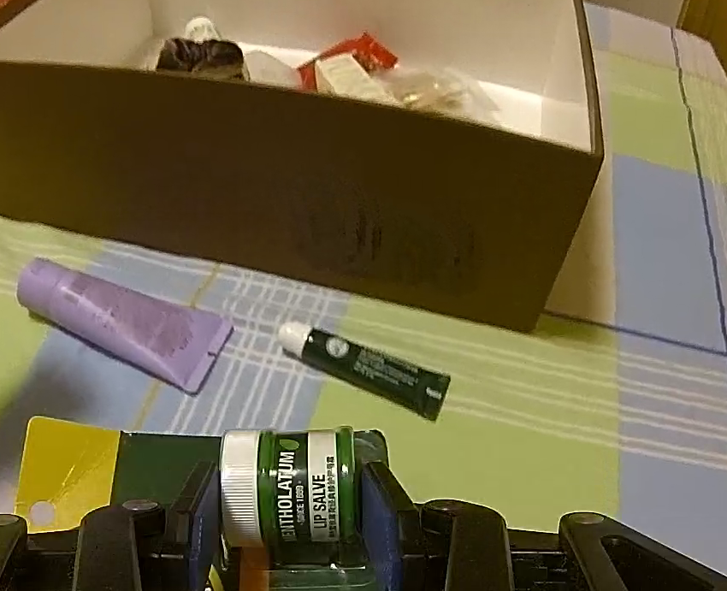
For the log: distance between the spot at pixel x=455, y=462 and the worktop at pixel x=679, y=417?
12.6 centimeters
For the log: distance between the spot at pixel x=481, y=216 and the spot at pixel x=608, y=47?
39.0 centimeters
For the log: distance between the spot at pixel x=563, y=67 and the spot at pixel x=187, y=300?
27.7 centimeters
